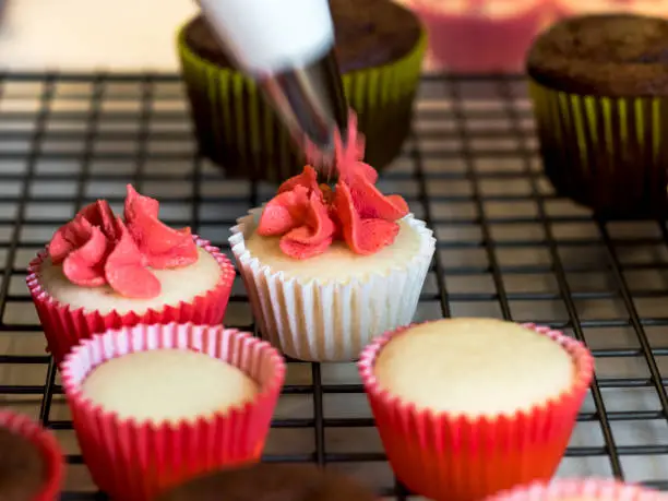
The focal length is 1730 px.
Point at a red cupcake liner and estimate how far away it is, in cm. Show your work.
Pixel: (94, 321)
Edge pixels: (39, 319), (229, 293)
Size in pixels = √((229 − 39)² + (319 − 293)²) = 192 px
True size ≈ 5.6 cm
Distance = focal length × true size / size in pixels = 1730 × 5.6 / 192 = 50.5 cm
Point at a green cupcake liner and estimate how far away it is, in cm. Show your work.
Pixel: (264, 132)
Edge pixels: (194, 121), (410, 106)
Size in pixels = √((410 − 194)² + (121 − 106)²) = 217 px
True size ≈ 7.7 cm
Distance = focal length × true size / size in pixels = 1730 × 7.7 / 217 = 61.4 cm
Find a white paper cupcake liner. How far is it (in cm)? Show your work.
Pixel: (330, 300)
Edge pixels: (251, 302), (417, 298)
Size in pixels = √((417 − 251)² + (302 − 298)²) = 166 px
True size ≈ 5.1 cm
Distance = focal length × true size / size in pixels = 1730 × 5.1 / 166 = 53.2 cm
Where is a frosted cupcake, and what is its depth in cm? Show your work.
Pixel: (332, 261)
Edge pixels: (282, 348), (376, 174)
Size in pixels = √((376 − 282)² + (348 − 174)²) = 198 px
True size ≈ 6.0 cm
Distance = focal length × true size / size in pixels = 1730 × 6.0 / 198 = 52.4 cm
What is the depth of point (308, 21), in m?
0.464
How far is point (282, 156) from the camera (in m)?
0.614
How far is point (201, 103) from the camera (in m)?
0.622
